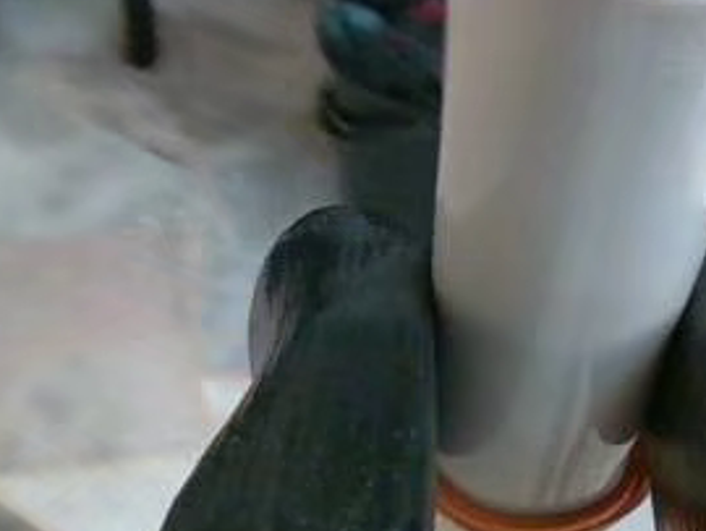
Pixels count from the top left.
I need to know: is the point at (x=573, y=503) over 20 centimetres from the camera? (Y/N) N
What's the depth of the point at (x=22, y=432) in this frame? around 101.8 centimetres
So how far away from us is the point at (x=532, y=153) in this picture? around 6.7 centimetres
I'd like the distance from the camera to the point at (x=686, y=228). around 7.1 centimetres
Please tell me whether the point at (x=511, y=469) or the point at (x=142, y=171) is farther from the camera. the point at (x=142, y=171)
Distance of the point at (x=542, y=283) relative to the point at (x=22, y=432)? around 100.4 centimetres
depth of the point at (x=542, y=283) around 7.5 centimetres
